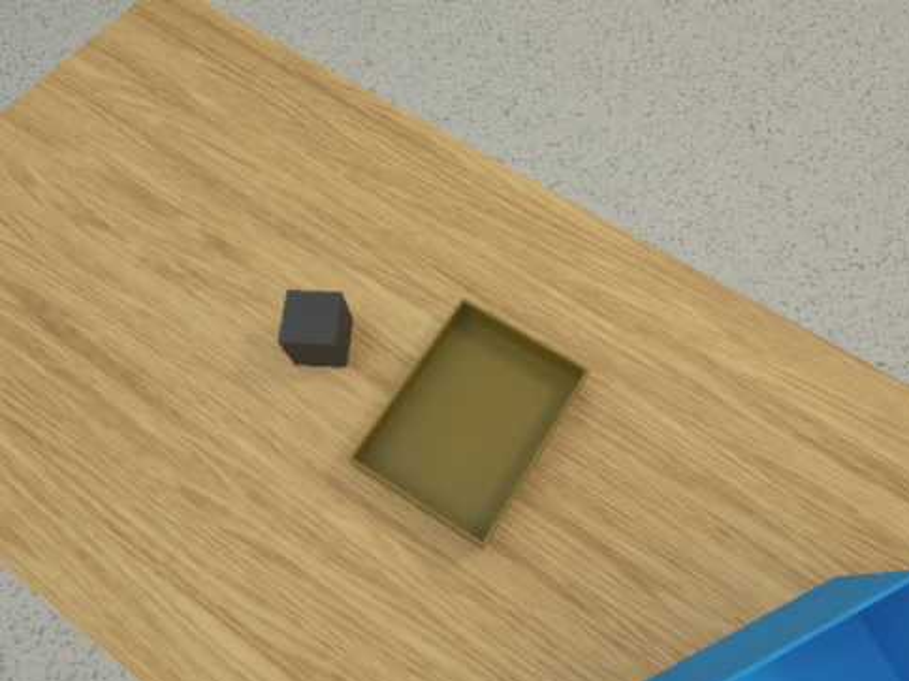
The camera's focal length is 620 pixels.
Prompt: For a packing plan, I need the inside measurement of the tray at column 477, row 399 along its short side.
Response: 3.4 inches

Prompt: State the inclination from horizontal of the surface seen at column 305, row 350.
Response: 88 deg

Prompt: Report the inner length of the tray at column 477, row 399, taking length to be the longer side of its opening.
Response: 4.6 inches

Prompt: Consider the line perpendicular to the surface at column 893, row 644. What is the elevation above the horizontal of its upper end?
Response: 0 deg

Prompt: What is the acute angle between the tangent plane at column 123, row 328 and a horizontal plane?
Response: 0 deg

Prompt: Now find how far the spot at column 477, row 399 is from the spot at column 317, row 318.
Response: 4.2 inches

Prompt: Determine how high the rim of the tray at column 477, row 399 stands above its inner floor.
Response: 0.8 inches

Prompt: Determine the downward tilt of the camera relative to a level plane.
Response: 67 deg

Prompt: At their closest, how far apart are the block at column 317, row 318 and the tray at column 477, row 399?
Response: 1.6 inches

